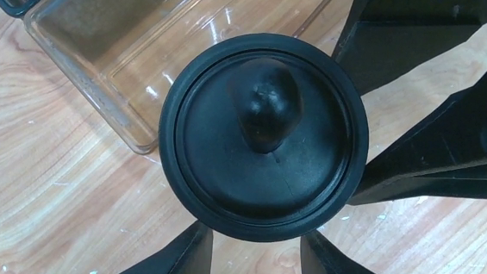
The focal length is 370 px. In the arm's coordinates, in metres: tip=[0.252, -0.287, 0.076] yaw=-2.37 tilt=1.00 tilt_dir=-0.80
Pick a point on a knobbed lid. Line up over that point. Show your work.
Knobbed lid: at (265, 121)
Spot straight below the gripper: (255, 232)
Offset right in the picture: about 0.003 m
Offset up in the picture: about 0.021 m
Picture right, in the arm's axes = (cos(yaw), sin(yaw)) = (cos(-2.37), sin(-2.37)) = (-0.717, -0.697)
Picture up, in the arm's axes = (-sin(yaw), cos(yaw)) = (0.697, -0.717)
Move = offset right * picture right + offset up * picture up = 0.003 * (-0.717, -0.697) + 0.021 * (0.697, -0.717) = (0.012, -0.017) m
New position = tip + move = (0.252, -0.287) + (0.012, -0.017) = (0.264, -0.304) m
Length of the move = sqrt(0.012^2 + (-0.017)^2) = 0.021 m
Already lined up (within 0.02 m)? 0.021 >= 0.02, so no
